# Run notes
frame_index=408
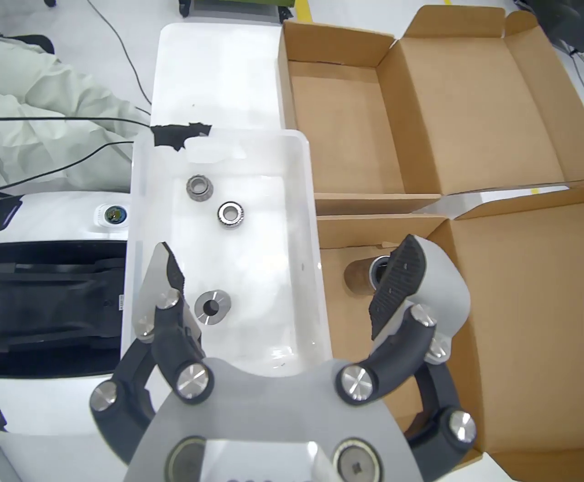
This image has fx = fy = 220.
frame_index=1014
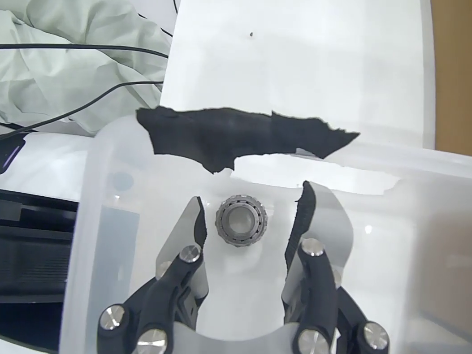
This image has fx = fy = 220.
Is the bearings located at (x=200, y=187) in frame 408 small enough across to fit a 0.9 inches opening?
No.
